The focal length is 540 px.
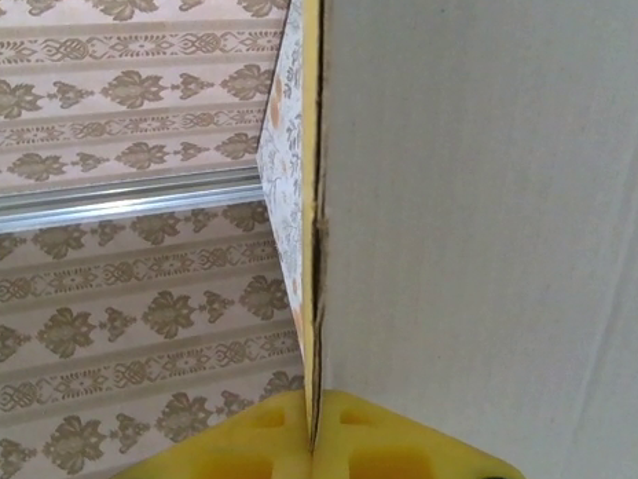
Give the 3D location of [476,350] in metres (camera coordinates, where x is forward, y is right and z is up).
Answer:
(0.105, 0.030, -0.021)

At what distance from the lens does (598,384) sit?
0.120 m

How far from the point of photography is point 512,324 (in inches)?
4.09

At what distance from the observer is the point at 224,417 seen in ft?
2.342

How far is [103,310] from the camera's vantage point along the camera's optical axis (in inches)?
28.83

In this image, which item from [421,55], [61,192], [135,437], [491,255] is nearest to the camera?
[421,55]

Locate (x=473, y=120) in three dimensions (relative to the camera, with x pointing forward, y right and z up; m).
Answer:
(0.080, 0.023, 0.018)

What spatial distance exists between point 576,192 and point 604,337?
0.127ft

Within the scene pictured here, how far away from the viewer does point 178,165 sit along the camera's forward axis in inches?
30.59

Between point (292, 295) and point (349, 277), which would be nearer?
point (349, 277)

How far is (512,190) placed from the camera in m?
0.088

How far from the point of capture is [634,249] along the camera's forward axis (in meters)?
0.101

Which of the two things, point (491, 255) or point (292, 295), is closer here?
point (491, 255)

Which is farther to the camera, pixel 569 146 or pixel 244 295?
pixel 244 295

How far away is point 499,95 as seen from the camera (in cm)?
7.9

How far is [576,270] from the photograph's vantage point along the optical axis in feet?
0.330

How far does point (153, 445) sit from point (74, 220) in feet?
1.088

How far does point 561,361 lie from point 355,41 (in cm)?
8.1

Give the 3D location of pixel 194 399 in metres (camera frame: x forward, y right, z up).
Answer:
(0.714, -0.165, -0.211)

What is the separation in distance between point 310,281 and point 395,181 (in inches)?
0.83

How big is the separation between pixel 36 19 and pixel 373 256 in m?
0.518

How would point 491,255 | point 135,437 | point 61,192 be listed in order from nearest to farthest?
point 491,255 < point 135,437 < point 61,192
